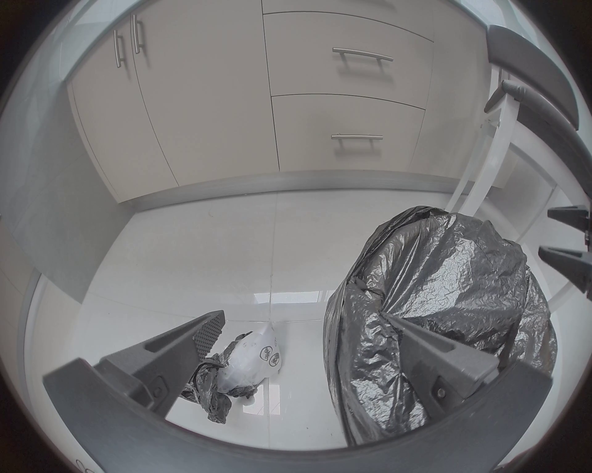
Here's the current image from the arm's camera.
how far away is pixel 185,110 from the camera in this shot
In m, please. around 0.309 meters
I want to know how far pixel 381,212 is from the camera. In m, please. around 0.502 meters
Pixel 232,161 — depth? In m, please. around 0.446 meters
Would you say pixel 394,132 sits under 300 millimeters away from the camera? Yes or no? no
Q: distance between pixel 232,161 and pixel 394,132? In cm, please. around 50.6 centimeters
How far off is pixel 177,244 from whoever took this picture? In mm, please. around 450 millimeters
